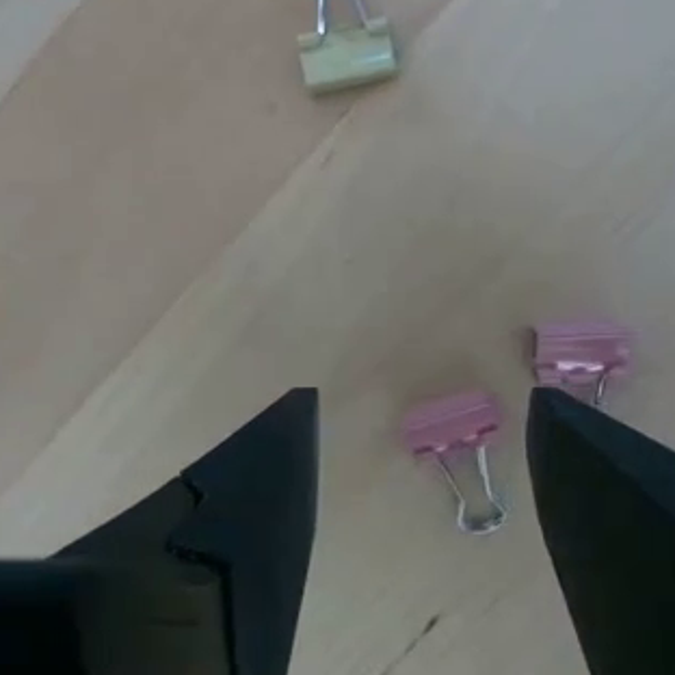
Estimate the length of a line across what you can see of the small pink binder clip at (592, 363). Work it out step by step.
Actual size: about 1.6 cm
Endpoints: (535, 363), (628, 363)
Apparent size = 628 - 535 = 93 px
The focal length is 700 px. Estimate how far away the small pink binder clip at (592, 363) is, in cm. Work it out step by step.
Depth = focal length * actual size / apparent size = 700 * 1.6 / 93 = 12.0 cm
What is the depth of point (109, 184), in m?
0.122
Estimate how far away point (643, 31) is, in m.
0.114
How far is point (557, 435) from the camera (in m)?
0.087
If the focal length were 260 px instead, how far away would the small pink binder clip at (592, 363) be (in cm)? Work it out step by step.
Depth = focal length * actual size / apparent size = 260 * 1.6 / 93 = 4.5 cm
